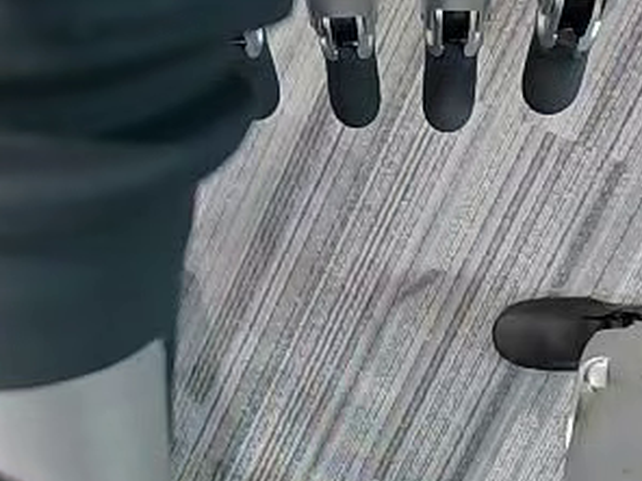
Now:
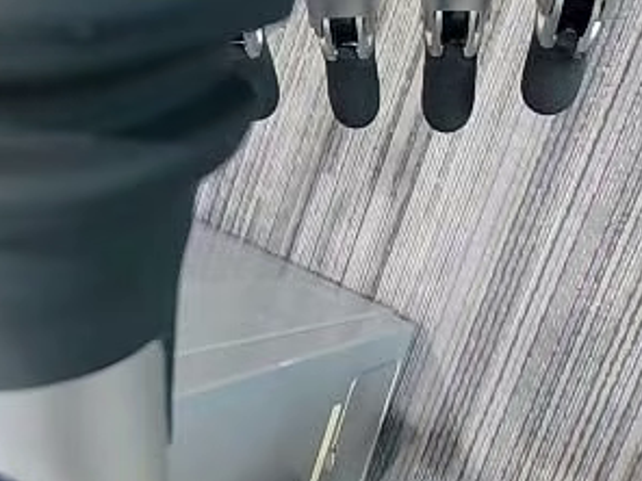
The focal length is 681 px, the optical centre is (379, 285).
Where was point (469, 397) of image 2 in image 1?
[220, 337]
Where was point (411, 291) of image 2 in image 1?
hidden
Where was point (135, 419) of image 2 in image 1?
on the gripper
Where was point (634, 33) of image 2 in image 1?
hidden
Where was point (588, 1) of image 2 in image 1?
on the gripper
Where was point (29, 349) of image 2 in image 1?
on the gripper
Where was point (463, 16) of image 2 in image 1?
on the gripper
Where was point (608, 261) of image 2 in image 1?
[335, 230]
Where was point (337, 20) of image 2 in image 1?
on the gripper
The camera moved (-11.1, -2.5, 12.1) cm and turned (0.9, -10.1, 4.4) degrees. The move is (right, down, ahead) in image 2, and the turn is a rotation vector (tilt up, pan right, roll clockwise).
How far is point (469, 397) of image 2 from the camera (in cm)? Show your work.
Match in image 1: (220, 337)
Lens distortion: small
Without the rotation = (220, 337) rotated by (-0.9, 10.1, -4.4) degrees = (347, 354)
Disparity in x = 347 - 469 = -122 px
Pixels from centre = 347 - 379 = -32 px
Depth = (focal length · move right - pixels from centre · move ahead) / disparity = (681 · (-11.1) - (-32) · 12.1) / (-122) = (-7559.1 - (-387.2)) / (-122) = -7171.9 / (-122) = 58.8 cm
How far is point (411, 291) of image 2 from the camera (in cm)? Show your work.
Match in image 1: hidden, so can't triangulate
Depth ≈ 60.3 cm
